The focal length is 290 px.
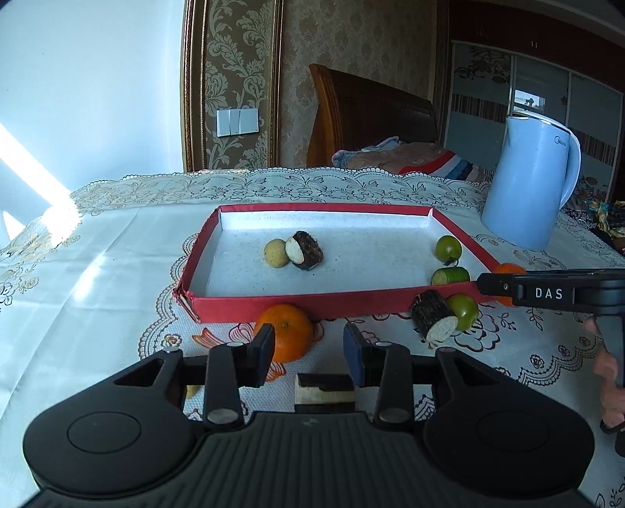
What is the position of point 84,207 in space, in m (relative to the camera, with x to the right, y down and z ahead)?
(-0.449, -0.105, 0.450)

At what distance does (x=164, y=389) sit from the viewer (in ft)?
0.220

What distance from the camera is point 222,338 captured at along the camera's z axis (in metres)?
0.224

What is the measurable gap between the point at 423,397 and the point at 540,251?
42.3 centimetres

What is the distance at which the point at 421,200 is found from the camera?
55.7 cm

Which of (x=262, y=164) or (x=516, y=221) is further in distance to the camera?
(x=262, y=164)

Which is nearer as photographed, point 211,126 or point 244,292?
point 244,292

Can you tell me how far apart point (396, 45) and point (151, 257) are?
215.5 centimetres

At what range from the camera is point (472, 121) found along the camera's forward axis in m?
2.948

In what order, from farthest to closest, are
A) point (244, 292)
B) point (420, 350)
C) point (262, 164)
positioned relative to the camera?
point (262, 164), point (244, 292), point (420, 350)

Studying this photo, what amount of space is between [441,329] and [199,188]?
0.504m

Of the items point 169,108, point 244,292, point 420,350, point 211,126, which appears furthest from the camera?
point 211,126

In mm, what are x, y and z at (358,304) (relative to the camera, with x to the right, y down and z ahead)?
(41, 37, 241)

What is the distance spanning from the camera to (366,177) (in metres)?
0.642

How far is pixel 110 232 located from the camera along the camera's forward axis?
365 millimetres

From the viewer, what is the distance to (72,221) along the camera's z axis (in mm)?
396

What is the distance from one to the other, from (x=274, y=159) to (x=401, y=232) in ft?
2.749

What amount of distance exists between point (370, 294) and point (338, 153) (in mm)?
1090

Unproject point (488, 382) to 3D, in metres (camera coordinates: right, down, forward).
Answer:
(0.054, 0.037, 0.071)

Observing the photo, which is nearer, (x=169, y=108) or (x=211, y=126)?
(x=169, y=108)

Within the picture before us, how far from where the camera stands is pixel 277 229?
1.280 feet

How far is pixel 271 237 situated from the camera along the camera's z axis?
372 mm

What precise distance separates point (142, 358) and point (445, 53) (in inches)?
138.26
